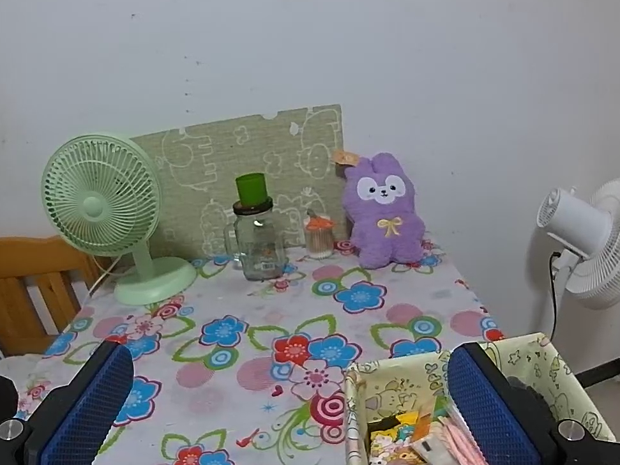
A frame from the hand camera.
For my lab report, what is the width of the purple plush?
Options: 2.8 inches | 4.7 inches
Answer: 4.7 inches
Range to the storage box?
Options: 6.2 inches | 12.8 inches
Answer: 12.8 inches
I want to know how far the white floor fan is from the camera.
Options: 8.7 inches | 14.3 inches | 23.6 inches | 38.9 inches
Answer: 23.6 inches
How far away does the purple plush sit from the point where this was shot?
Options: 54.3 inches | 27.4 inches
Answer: 27.4 inches
